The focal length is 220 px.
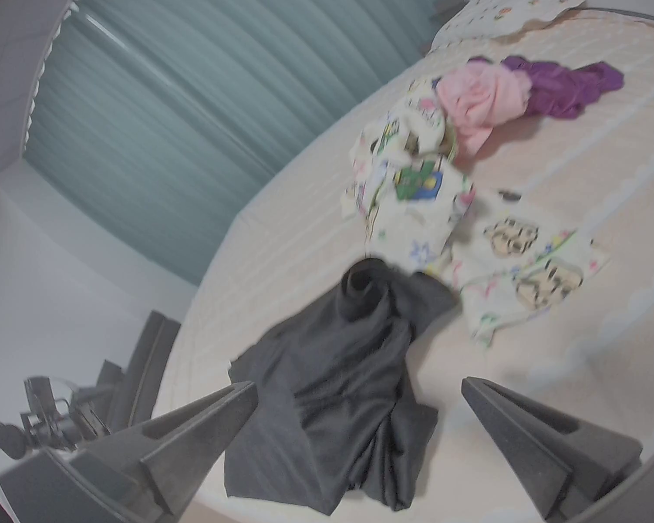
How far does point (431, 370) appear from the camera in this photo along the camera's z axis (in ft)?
0.49

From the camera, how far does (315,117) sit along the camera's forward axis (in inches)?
54.33

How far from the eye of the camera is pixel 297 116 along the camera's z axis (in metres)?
1.37

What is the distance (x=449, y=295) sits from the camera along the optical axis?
5.64 inches

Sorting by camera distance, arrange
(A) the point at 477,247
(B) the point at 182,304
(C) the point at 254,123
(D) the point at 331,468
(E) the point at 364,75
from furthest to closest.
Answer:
(B) the point at 182,304, (C) the point at 254,123, (E) the point at 364,75, (A) the point at 477,247, (D) the point at 331,468

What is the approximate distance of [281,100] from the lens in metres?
1.30

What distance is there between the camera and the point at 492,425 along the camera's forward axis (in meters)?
0.06

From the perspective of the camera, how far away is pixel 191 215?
1.85m

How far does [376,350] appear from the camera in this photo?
0.521 ft

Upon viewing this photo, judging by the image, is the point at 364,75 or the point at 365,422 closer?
the point at 365,422

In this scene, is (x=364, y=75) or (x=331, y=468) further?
(x=364, y=75)

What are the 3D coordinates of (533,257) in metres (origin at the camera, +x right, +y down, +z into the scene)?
(0.162, -0.005, 0.135)

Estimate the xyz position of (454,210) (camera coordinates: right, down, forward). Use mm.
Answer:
(100, -42, 161)

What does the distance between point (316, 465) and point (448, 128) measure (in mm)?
336

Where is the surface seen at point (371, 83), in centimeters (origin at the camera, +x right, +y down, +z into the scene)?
(26.0, -115.9, 123.1)

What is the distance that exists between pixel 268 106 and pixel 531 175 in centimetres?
159.8

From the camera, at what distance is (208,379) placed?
0.42 metres

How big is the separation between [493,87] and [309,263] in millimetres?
351

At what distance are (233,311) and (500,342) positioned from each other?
525 millimetres

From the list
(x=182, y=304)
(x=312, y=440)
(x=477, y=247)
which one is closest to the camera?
(x=312, y=440)

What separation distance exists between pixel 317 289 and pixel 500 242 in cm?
23.5

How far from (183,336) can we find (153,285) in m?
1.75

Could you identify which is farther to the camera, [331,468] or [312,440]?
[312,440]
